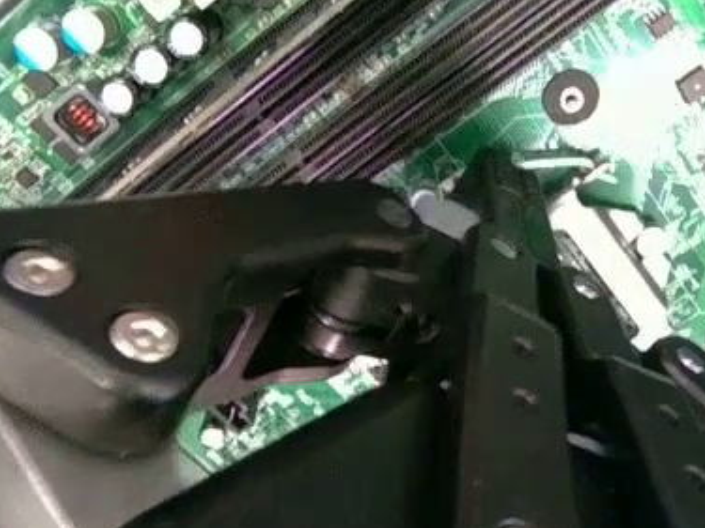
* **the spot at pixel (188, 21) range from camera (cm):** 13.6
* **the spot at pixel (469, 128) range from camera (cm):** 15.6
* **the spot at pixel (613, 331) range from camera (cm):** 11.6
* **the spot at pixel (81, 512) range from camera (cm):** 7.0
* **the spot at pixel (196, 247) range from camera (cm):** 9.1
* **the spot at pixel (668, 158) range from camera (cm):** 15.6
